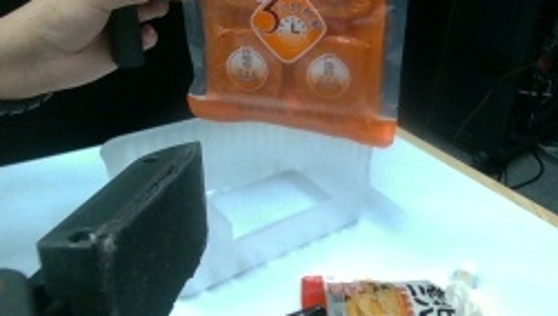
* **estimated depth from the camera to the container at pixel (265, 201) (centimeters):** 54.3
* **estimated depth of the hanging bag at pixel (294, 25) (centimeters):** 38.2
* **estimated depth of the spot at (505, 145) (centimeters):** 174.6
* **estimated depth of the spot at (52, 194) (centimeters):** 54.6
